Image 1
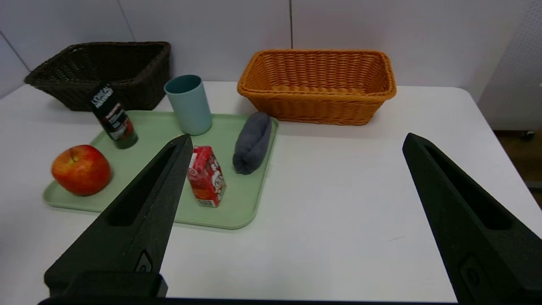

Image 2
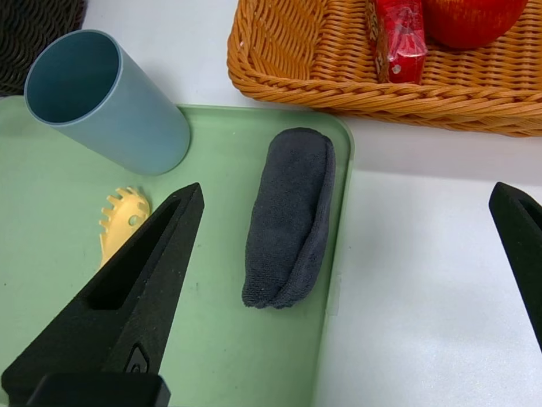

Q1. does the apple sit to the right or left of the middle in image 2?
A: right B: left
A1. A: right

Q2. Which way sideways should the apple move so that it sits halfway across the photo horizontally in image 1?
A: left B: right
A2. B: right

